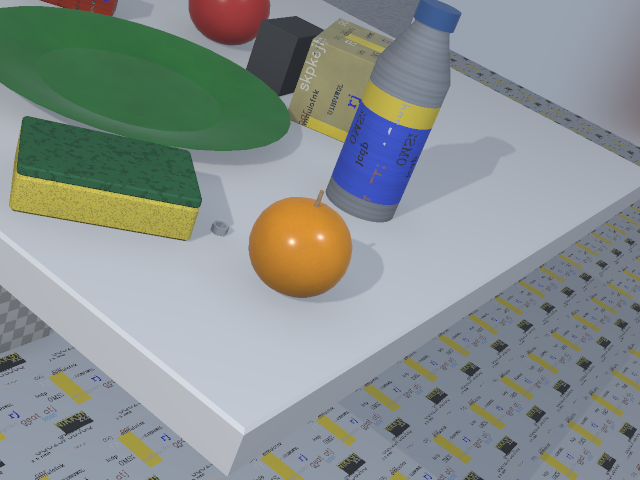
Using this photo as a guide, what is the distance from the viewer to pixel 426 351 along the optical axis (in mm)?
2185

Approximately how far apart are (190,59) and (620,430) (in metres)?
1.761

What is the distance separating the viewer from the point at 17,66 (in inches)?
25.10

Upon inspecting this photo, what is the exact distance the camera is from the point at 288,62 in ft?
2.592

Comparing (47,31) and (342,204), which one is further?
(47,31)

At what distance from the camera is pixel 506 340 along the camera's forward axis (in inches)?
93.58

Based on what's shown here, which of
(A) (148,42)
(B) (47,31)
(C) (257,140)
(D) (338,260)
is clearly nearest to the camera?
(D) (338,260)

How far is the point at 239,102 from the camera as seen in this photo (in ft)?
2.402

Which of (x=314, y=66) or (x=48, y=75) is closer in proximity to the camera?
(x=48, y=75)

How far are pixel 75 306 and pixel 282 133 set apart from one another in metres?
0.282

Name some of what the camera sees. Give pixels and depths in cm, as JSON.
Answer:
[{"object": "bottle", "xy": [395, 116], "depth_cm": 60.1}]

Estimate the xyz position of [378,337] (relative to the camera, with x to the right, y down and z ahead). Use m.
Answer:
(0.034, 0.056, 0.504)

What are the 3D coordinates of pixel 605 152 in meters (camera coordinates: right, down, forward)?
(0.338, -0.104, 1.039)

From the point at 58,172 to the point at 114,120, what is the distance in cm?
15.4

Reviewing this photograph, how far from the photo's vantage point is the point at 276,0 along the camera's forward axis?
1.131 metres

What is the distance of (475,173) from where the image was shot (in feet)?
2.663

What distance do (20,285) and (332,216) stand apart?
0.172 meters

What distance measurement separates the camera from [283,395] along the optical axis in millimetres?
428
